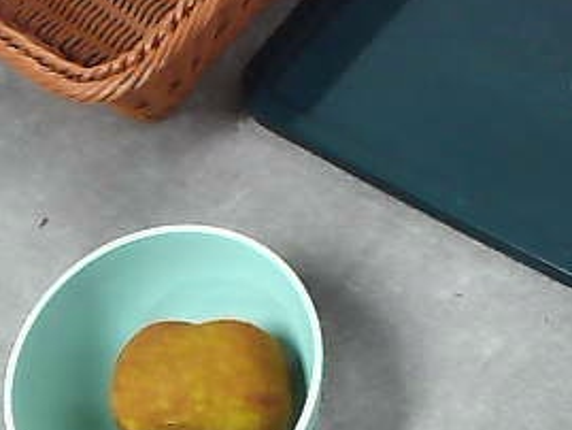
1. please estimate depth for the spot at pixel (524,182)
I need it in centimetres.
around 40.2 cm
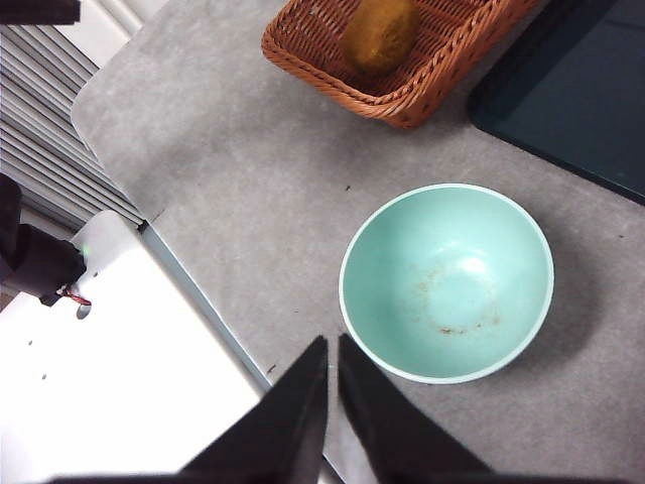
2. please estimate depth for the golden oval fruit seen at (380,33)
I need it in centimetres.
around 36.8 cm
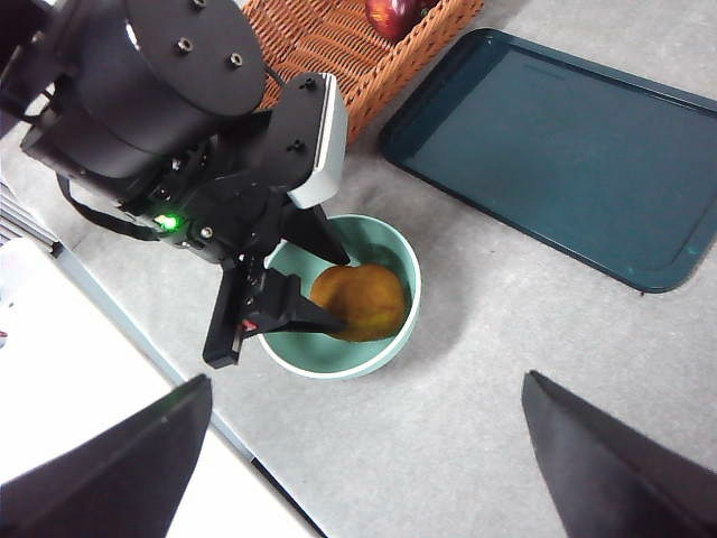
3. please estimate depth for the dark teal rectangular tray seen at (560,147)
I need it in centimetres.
around 40.0 cm
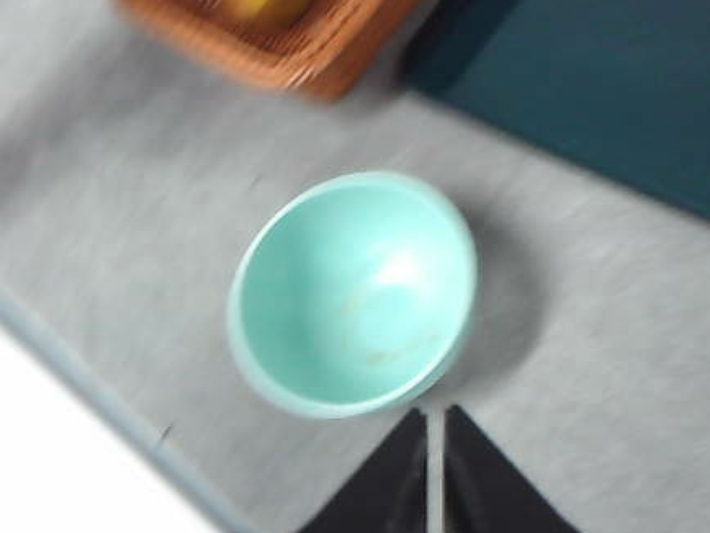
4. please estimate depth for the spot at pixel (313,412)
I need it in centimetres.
around 33.2 cm
